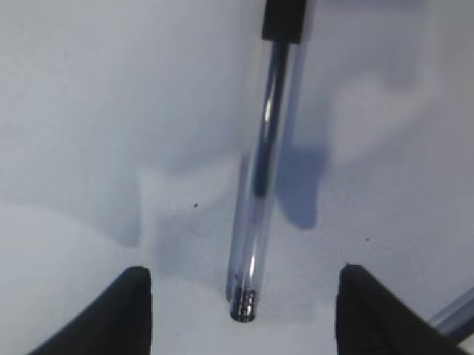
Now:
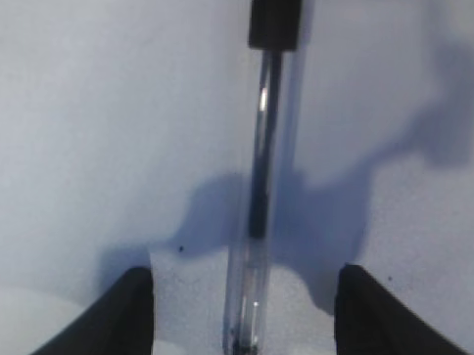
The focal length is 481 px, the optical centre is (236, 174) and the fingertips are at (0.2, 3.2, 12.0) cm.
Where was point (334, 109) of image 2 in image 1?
[327, 94]
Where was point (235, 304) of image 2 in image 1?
[240, 252]
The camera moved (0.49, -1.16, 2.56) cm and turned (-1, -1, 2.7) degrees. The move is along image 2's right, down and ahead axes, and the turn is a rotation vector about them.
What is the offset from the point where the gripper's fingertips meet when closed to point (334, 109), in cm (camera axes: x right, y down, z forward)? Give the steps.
In image 1: (327, 94)
Lens distortion: small
Corrected for the turn = (327, 94) rotated by (1, 1, -2.7) degrees = (332, 81)
Disparity in y = 81 - 109 = -28 px
Pixels from centre = 81 - 174 = -93 px
Depth = (focal length * move down - pixels from centre * move ahead) / disparity = (481 * (-1.16) - (-93) * 2.56) / (-28) = (-557.96 - (-238.08)) / (-28) = -319.88 / (-28) = 11.4 cm
Right of the camera = (x - centre x) * depth / focal length = (334 - 236) * 11.4 / 481 = 2.3 cm
Down from the camera = (y - centre y) * depth / focal length = (109 - 174) * 11.4 / 481 = -1.5 cm
Offset = (right, down, depth) - fingertips = (2.3, -1.5, 11.4) - (0.2, 3.2, 12.0) = (2.1, -4.7, -0.6) cm
Would closing now pinch that exact spot? no
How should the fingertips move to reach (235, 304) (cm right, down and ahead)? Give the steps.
In image 1: (240, 252)
Lens distortion: small
Corrected for the turn = (240, 252) rotated by (1, 1, -2.7) degrees = (252, 243)
Disparity in y = 243 - 304 = -61 px
Pixels from centre = 243 - 174 = 69 px
Depth = (focal length * move down - pixels from centre * move ahead) / disparity = (481 * (-1.16) - 69 * 2.56) / (-61) = (-557.96 - 176.64) / (-61) = -734.6 / (-61) = 12.0 cm
Right of the camera = (x - centre x) * depth / focal length = (235 - 236) * 12.0 / 481 = 0.0 cm
Down from the camera = (y - centre y) * depth / focal length = (304 - 174) * 12.0 / 481 = 3.2 cm
Offset = (right, down, depth) - fingertips = (0.0, 3.2, 12.0) - (0.2, 3.2, 12.0) = (-0.2, 0.0, 0.0) cm
Would closing now pinch that exact spot? yes
